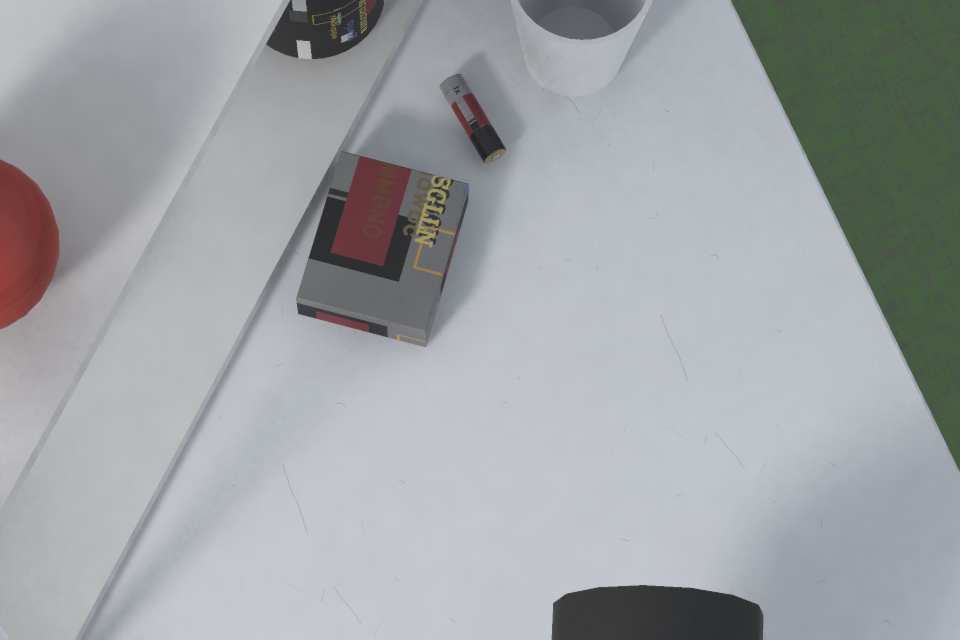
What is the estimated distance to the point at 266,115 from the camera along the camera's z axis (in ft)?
5.070

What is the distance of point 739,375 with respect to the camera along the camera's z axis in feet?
4.976

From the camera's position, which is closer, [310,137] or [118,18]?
[118,18]

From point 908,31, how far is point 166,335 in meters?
1.088

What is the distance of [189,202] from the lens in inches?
60.21

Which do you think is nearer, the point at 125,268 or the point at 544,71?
the point at 125,268

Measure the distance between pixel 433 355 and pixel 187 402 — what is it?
132 millimetres

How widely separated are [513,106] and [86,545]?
334 mm

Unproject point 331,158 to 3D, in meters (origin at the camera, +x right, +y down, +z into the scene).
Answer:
(-0.080, -0.087, 1.538)

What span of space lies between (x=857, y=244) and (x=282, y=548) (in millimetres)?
989

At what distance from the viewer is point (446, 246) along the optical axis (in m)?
1.508

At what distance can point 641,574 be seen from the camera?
1.482 meters

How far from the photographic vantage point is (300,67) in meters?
1.554

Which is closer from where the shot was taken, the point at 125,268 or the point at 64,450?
the point at 125,268

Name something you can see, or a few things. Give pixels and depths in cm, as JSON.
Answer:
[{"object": "box", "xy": [383, 249], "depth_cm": 150.7}]

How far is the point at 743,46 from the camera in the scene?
5.168 feet

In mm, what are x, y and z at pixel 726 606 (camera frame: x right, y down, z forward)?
(81, 94, 941)

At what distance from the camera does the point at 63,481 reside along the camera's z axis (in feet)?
4.858
